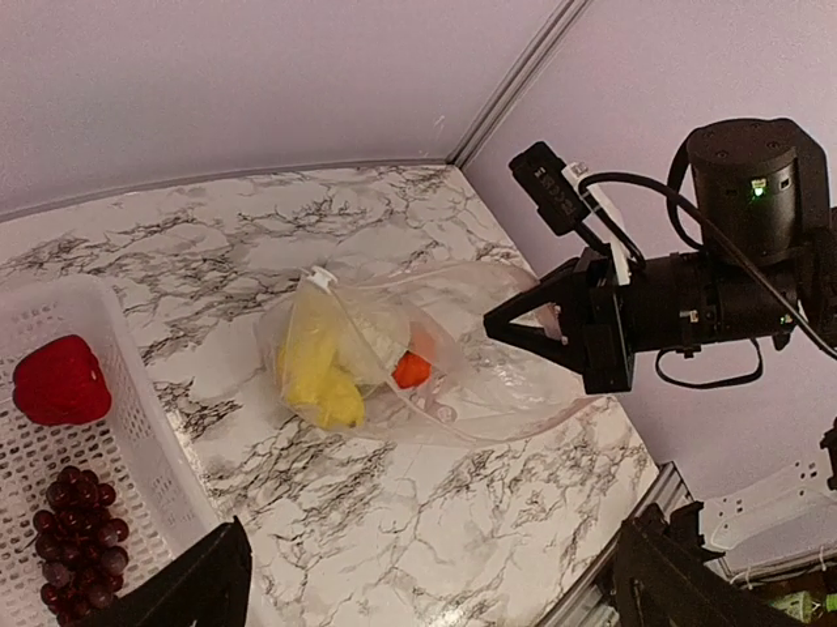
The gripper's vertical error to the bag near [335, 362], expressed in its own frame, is 101 millimetres down.
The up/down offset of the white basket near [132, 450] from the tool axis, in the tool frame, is 153 millimetres down.
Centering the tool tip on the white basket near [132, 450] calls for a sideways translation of 266 millimetres to the left.
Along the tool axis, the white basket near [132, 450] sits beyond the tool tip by 185 millimetres.
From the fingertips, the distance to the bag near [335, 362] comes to 295 millimetres.
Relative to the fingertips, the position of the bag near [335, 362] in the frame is higher.
